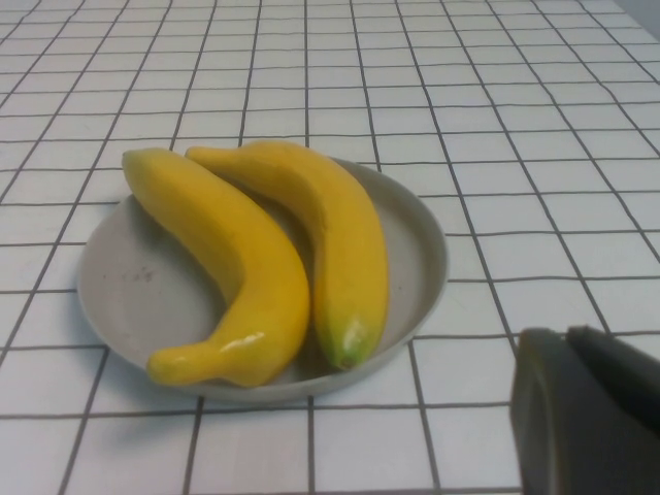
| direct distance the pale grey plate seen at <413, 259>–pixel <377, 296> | 0.08 meters |
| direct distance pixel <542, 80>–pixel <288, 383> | 0.38 meters |
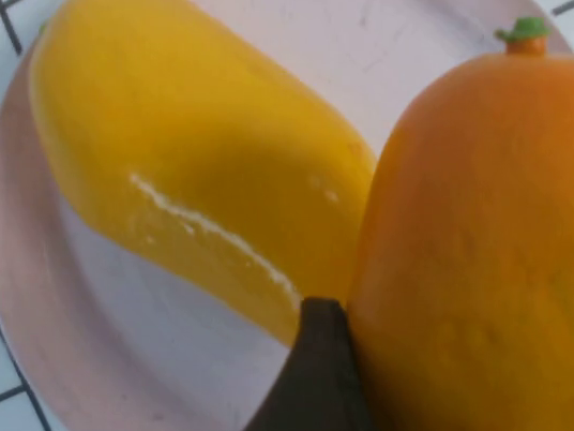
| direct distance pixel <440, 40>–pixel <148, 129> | 0.10 meters |
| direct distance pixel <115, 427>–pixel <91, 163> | 0.10 meters |
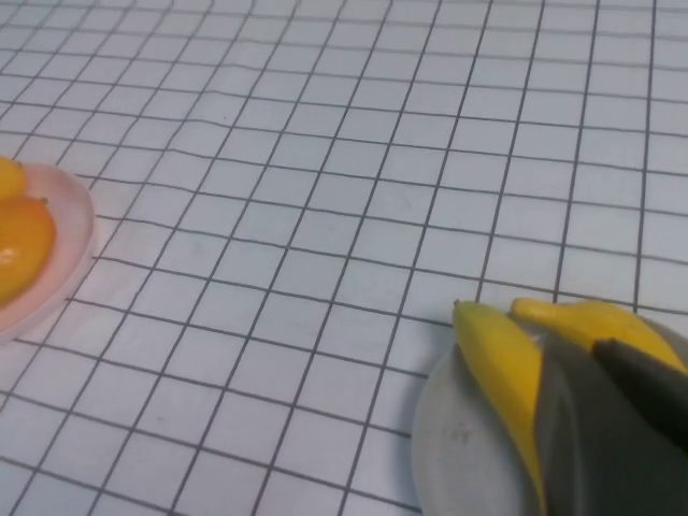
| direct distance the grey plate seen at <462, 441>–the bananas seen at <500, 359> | 0.06 meters |
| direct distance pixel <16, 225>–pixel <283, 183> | 0.19 meters |
